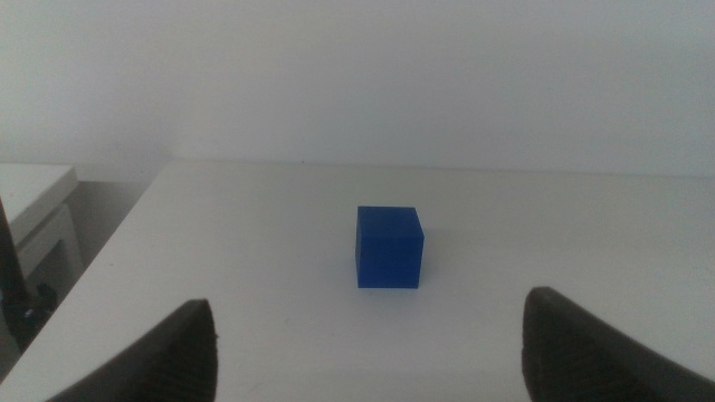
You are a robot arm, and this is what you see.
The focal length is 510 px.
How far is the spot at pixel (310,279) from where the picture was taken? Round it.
0.42 meters, roughly.

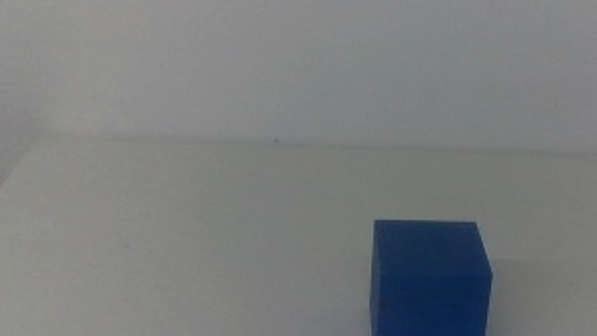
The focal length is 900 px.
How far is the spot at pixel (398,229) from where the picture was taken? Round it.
0.42 meters, roughly.

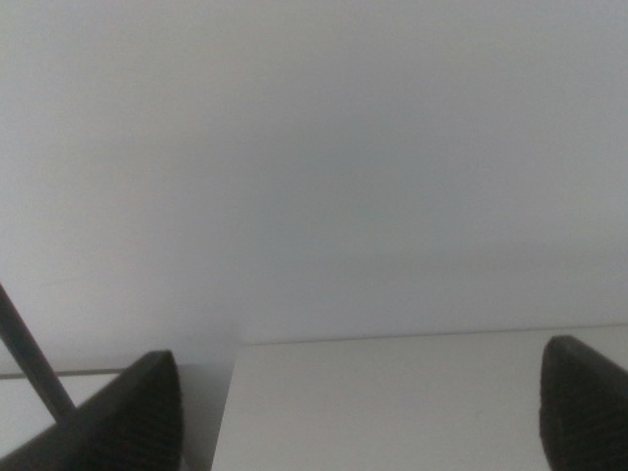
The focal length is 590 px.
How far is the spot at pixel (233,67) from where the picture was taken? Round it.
0.53 meters, roughly.

